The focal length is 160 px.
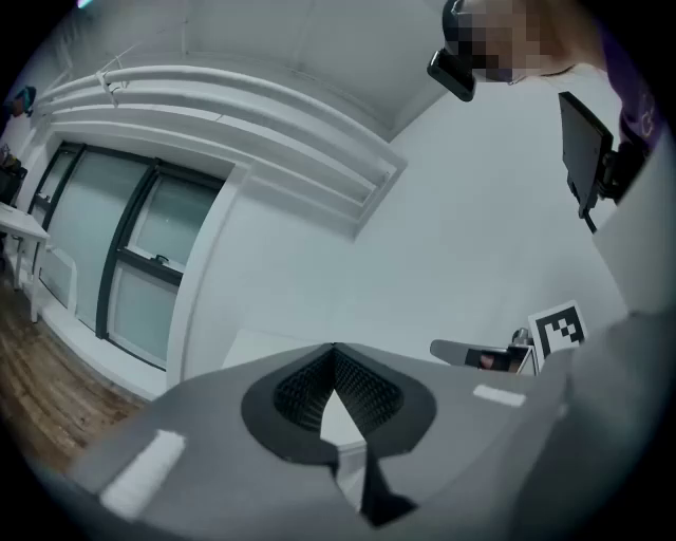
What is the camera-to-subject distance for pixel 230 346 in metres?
0.835

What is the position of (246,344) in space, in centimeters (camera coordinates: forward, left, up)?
(67.2, 43.8, -37.1)

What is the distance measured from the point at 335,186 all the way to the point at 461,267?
45.48 inches

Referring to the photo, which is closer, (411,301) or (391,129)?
(411,301)

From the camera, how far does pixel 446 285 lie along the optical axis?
1.691 ft

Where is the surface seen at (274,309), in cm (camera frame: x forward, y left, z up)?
(98.5, 40.9, -26.3)

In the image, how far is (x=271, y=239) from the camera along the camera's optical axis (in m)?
1.026

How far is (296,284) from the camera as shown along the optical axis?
41.93 inches

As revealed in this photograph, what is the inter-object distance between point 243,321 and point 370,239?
1.002 meters

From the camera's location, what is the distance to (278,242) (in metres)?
1.043

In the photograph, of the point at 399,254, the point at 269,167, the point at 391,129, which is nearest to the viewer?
the point at 399,254

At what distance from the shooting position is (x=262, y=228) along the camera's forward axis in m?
1.005

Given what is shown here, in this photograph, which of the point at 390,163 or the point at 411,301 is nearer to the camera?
the point at 411,301

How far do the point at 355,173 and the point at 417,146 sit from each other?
0.525 meters

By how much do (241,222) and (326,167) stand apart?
76.6cm

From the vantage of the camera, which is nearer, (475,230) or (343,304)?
(475,230)

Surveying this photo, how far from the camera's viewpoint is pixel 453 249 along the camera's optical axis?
0.527 meters

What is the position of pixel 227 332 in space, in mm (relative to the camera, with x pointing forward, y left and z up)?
(844, 681, -396)

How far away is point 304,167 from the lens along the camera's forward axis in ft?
3.810

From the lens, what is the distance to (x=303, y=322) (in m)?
1.055

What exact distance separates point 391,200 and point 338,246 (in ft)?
1.695

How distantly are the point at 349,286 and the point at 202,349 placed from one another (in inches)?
42.14

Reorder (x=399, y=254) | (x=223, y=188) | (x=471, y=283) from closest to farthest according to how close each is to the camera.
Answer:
(x=471, y=283) → (x=399, y=254) → (x=223, y=188)
